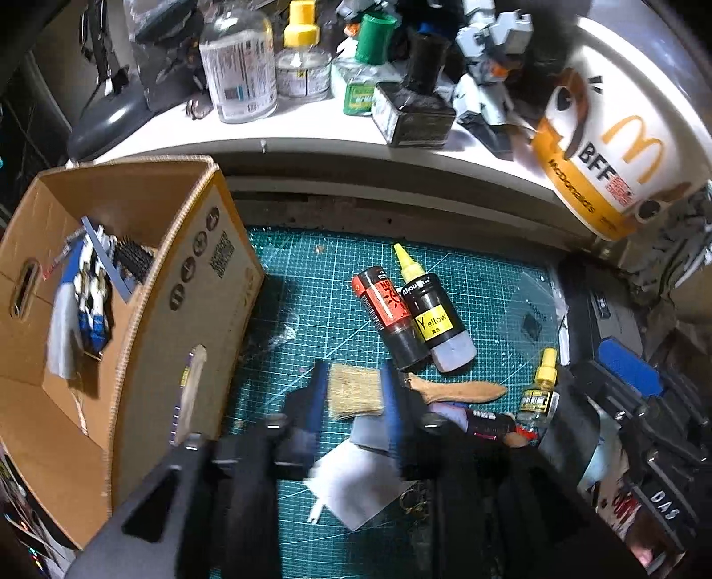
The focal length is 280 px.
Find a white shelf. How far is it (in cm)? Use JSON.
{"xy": [312, 129], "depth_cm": 16.2}
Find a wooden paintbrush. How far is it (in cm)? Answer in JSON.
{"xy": [356, 394], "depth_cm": 21.3}
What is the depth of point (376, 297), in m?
0.24
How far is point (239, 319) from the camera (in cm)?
23.0
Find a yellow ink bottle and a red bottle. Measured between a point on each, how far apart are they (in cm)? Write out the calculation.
Yellow ink bottle: pixel (430, 319), depth ~ 23.7 cm
Red bottle: pixel (385, 312), depth ~ 23.9 cm
Gap across the image ~ 4.0 cm
Depth gap = 23.9 - 23.7 = 0.2 cm
Straight-line distance = sqrt(gap across the image**2 + depth gap**2) = sqrt(4.0**2 + 0.2**2) = 4.0 cm
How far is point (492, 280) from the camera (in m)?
0.30
